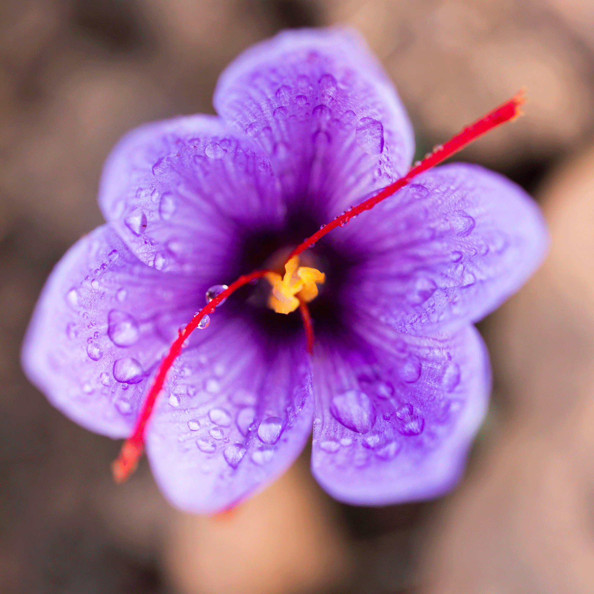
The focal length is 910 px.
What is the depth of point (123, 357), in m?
0.081
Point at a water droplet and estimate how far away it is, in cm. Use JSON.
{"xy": [354, 410], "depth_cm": 8.2}
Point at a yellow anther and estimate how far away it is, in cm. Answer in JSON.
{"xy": [293, 286], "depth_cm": 8.3}
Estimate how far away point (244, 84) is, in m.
0.075
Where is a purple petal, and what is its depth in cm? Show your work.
Pixel: (104, 332)
Edges: (77, 421), (127, 248)
Apparent size = √((127 − 77)² + (421 − 248)²) = 180 px
Physical size ≈ 1.6 cm
Distance = focal length × physical size / apparent size = 910 × 1.6 / 180 = 8.1 cm
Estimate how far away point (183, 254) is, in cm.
8.5
